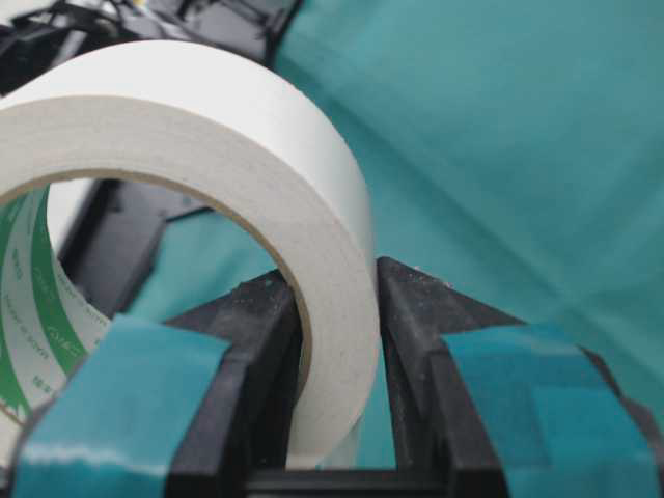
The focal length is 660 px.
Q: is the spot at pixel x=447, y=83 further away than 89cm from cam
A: nope
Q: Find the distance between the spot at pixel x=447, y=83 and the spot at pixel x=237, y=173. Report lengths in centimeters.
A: Approximately 35.9cm.
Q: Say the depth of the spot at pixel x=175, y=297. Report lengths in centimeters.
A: Depth: 58.8cm.
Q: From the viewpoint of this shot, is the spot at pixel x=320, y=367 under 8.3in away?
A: yep
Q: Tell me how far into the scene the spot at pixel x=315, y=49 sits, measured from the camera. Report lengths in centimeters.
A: I'd estimate 53.6cm.
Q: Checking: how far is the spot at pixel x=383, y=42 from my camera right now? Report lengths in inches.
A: Somewhere near 19.3in.
